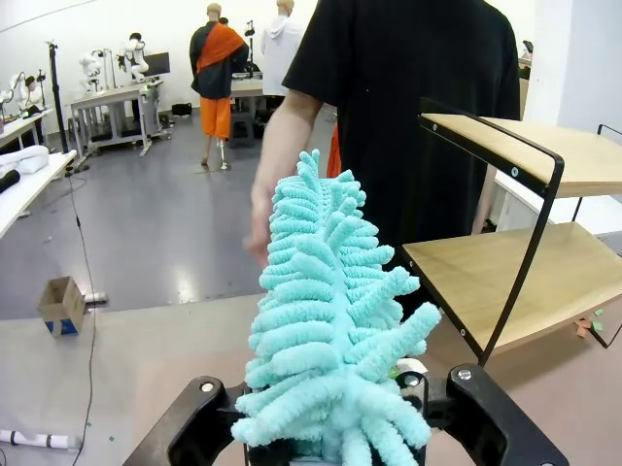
Question: Based on this photo, what's the distance between the spot at [40, 101] and the spot at [543, 423], in meters? No need to be exact.
Answer: 6.5 meters

Question: Based on this photo, what's the distance between the spot at [169, 368] and the spot at [538, 117], in meters? No need to be exact.
Answer: 2.2 meters

Question: Based on this photo, what's the distance between the spot at [28, 134] and the spot at [109, 201], in meters? No need to be exact.
Answer: 2.2 meters

Question: Compare the depth of the spot at [169, 368] and the spot at [73, 120]. Which is farther?
Answer: the spot at [73, 120]

Question: Order the spot at [28, 134] and the spot at [538, 117] by distance to the camera: which is closest?
Answer: the spot at [538, 117]

Question: Estimate how far from the lens the spot at [40, 101] is. Give it in meters. No need to be exact.
Answer: 3.9 meters

Question: What's the distance from my viewpoint to the spot at [543, 423], in meters? No need to be exact.
Answer: 0.4 meters

Question: Give me the depth of the spot at [109, 201]. Give it in meters. No need to be exact.
Answer: 2.9 meters

